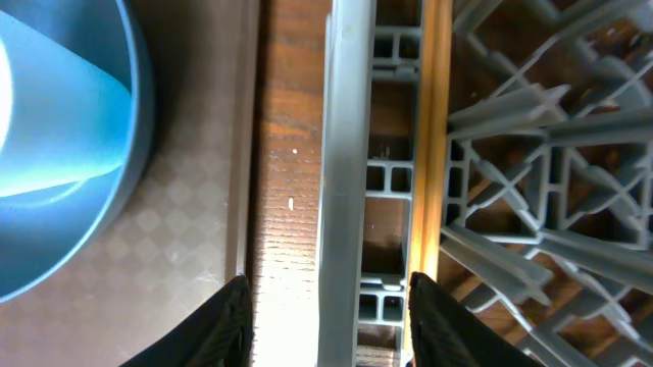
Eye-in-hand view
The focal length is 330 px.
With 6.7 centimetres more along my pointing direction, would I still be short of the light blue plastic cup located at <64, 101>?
no
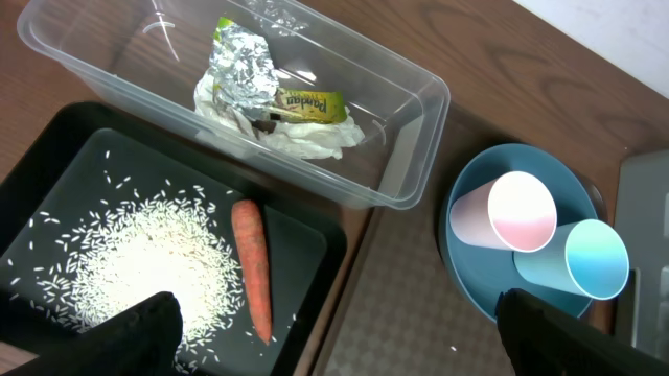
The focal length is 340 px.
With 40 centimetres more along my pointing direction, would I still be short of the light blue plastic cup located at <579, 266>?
no
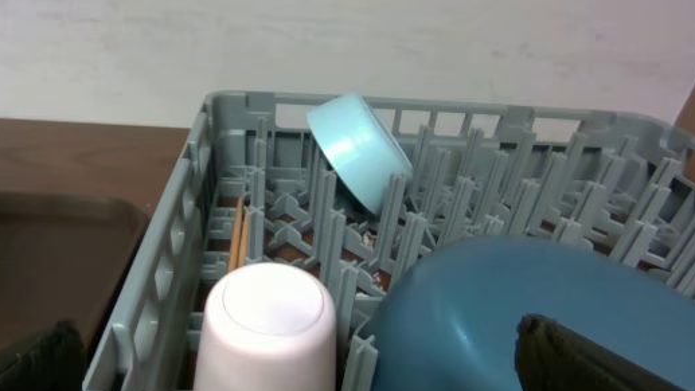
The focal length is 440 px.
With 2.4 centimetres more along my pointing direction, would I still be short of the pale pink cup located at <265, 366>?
yes
